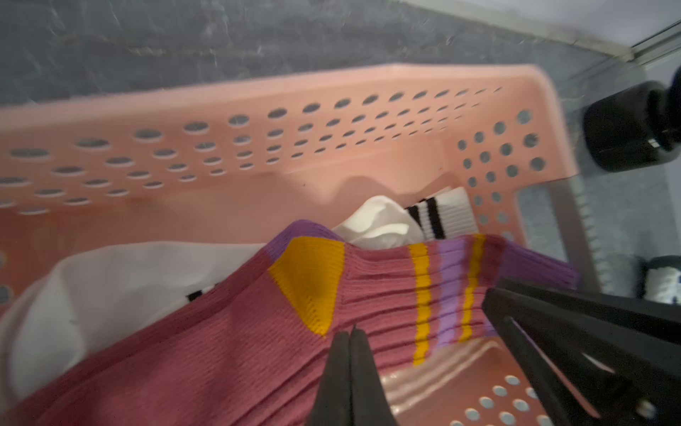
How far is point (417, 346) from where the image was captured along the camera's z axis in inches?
5.80

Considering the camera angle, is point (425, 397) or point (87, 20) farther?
point (425, 397)

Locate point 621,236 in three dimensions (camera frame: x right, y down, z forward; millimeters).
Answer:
(352, 32, 302)

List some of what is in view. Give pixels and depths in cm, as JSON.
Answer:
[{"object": "maroon sock", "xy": [228, 350], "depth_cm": 11.9}]

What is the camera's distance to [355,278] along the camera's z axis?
135 millimetres

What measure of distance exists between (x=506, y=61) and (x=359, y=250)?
272 millimetres

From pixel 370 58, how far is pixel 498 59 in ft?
0.520

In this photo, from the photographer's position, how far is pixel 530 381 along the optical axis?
0.120m

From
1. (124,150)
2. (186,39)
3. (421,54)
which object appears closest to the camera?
(124,150)

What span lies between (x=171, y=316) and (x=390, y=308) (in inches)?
4.56

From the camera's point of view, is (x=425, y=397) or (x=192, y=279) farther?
(x=425, y=397)

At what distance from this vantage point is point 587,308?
104 millimetres

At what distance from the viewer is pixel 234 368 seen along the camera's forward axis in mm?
117

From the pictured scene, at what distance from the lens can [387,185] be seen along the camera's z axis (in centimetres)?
18.9

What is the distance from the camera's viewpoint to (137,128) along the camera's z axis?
0.079 metres

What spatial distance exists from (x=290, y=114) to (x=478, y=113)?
0.137 metres

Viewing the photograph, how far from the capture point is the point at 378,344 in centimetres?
13.9

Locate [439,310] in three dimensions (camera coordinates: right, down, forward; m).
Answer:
(0.062, 0.060, 0.154)
